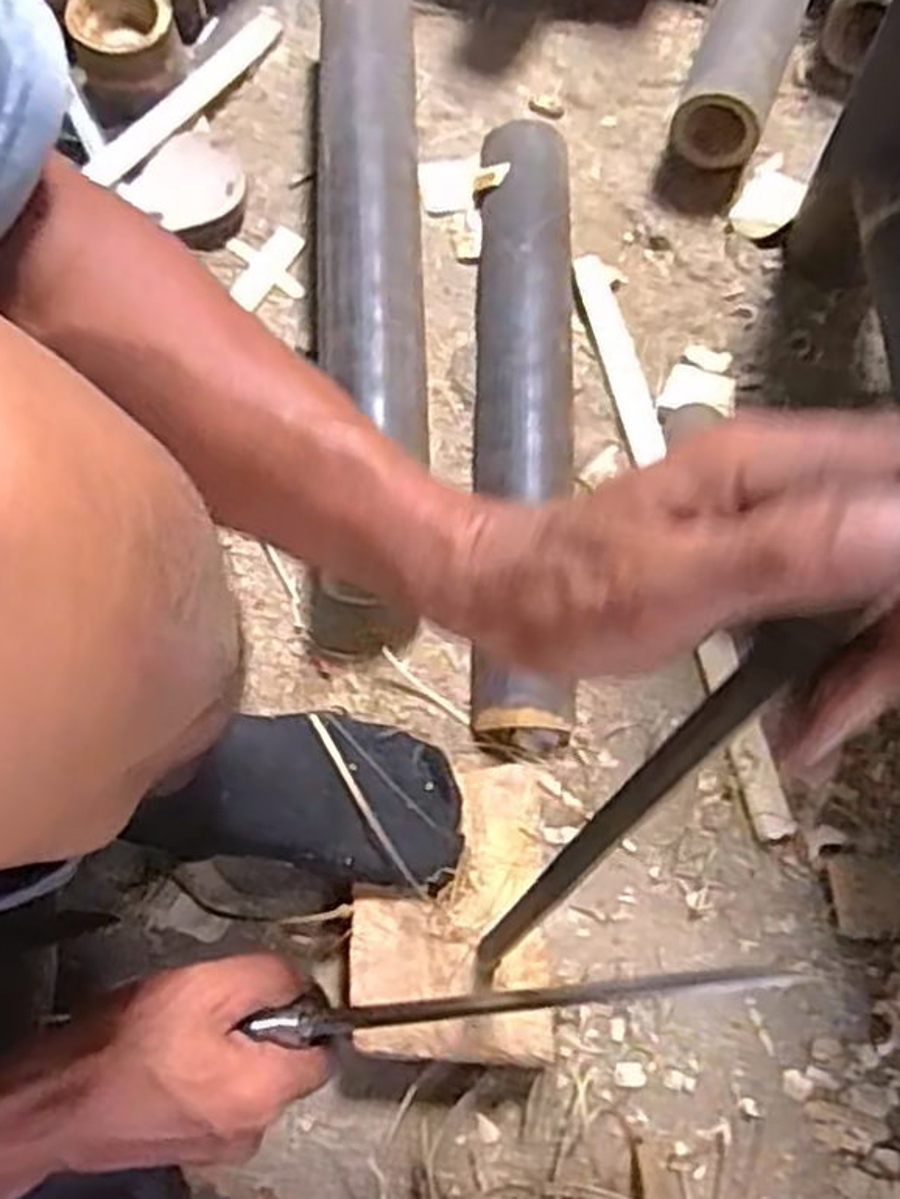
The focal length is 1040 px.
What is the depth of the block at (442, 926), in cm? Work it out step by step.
Edge pixels: (461, 769), (461, 1064)
Physical size ≈ 17.8 cm
Size in the image = 1064 − 769 = 295 px
Depth = focal length × physical size / size in the image = 1040 × 17.8 / 295 = 62.8 cm
